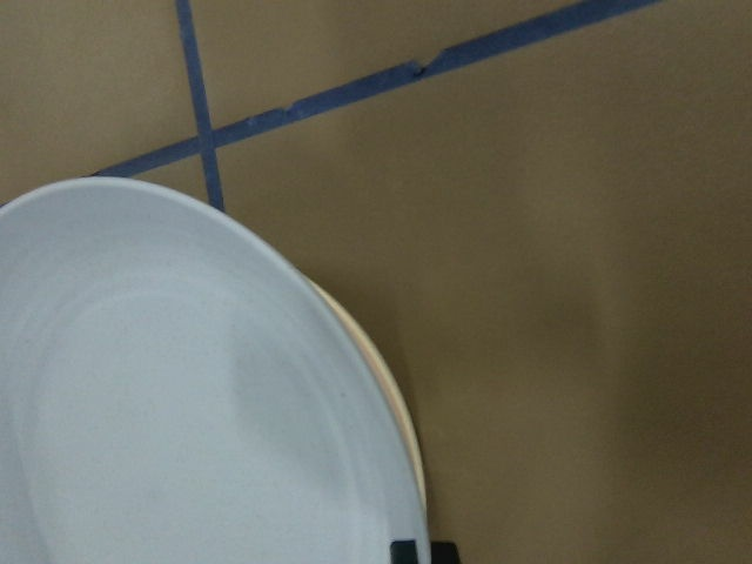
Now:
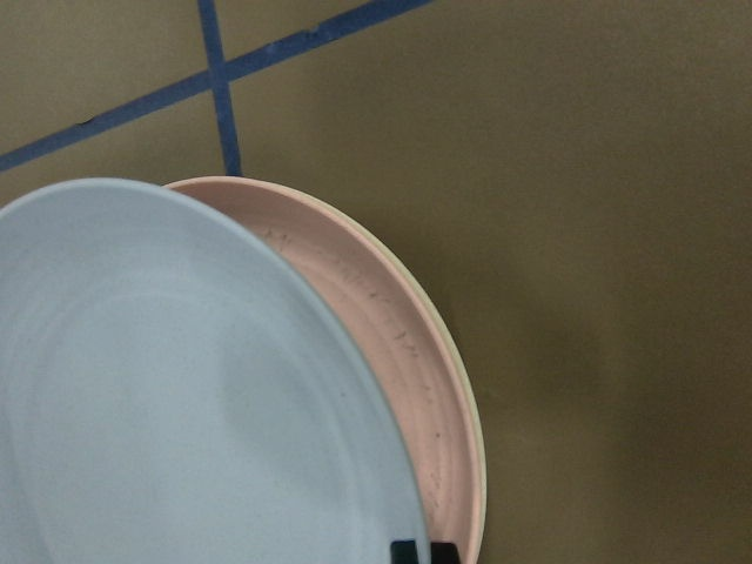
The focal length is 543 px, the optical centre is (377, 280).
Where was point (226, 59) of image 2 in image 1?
[213, 128]
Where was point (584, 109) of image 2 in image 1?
[512, 193]
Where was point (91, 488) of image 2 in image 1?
[93, 507]
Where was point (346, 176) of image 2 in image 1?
[314, 238]
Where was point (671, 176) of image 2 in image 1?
[582, 255]
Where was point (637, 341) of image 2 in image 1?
[554, 393]
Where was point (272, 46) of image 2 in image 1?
[252, 119]
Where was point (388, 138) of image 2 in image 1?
[350, 207]
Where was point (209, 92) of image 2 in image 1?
[198, 156]
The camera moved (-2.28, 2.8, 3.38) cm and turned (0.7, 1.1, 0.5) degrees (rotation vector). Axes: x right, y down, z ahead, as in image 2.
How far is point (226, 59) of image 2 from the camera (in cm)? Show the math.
Match in image 1: (213, 128)
Lens distortion: small
With the camera's turn undone = (213, 128) rotated by (-0.7, -1.1, -0.5) degrees = (201, 136)
Shift in y = 136 - 59 = 77 px
Pixels from centre = 136 - 280 = -144 px
Depth = (focal length * move down - pixels from centre * move ahead) / shift = (543 * 2.8 - (-144) * 3.38) / 77 = (1520.4 - (-486.72)) / 77 = 2007.12 / 77 = 26.1 cm
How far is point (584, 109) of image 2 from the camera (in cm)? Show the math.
Match in image 1: (512, 193)
Lens distortion: small
With the camera's turn undone = (512, 193) rotated by (-0.7, -1.1, -0.5) degrees = (500, 199)
Shift in y = 199 - 109 = 90 px
Pixels from centre = 199 - 280 = -81 px
Depth = (focal length * move down - pixels from centre * move ahead) / shift = (543 * 2.8 - (-81) * 3.38) / 90 = (1520.4 - (-273.78)) / 90 = 1794.18 / 90 = 19.9 cm
